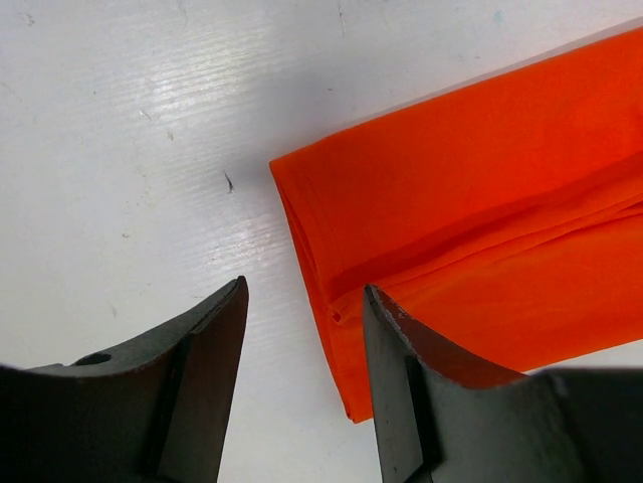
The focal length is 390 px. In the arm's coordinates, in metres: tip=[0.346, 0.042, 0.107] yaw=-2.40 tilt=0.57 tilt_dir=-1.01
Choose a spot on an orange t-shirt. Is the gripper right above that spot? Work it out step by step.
Orange t-shirt: at (485, 201)
Where the gripper would land: (294, 230)
Gap right in the image: about 0.120 m
Gap up in the image: about 0.012 m
Image right, in the arm's axes = (cos(yaw), sin(yaw)) = (cos(-2.40), sin(-2.40)) = (-0.737, -0.675)
Image up, in the arm's axes = (-sin(yaw), cos(yaw)) = (0.675, -0.737)
Move = gap right * image right + gap up * image up = 0.120 * (-0.737, -0.675) + 0.012 * (0.675, -0.737) = (-0.080, -0.090) m
New position = tip + move = (0.346, 0.042) + (-0.080, -0.090) = (0.266, -0.048) m
Distance to move = sqrt((-0.080)^2 + (-0.090)^2) = 0.120 m
Lined up (within 0.02 m)? 0.120 >= 0.02, so no
